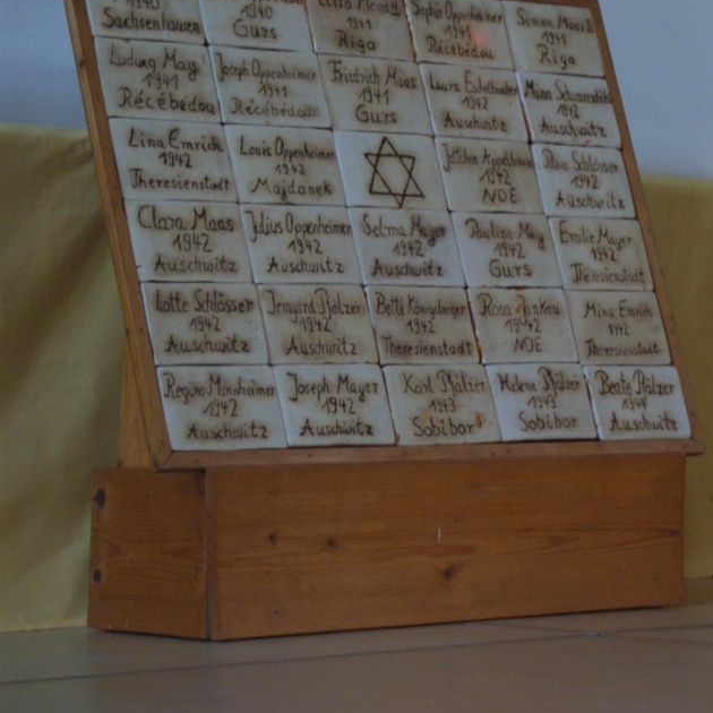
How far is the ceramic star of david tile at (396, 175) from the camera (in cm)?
264.1
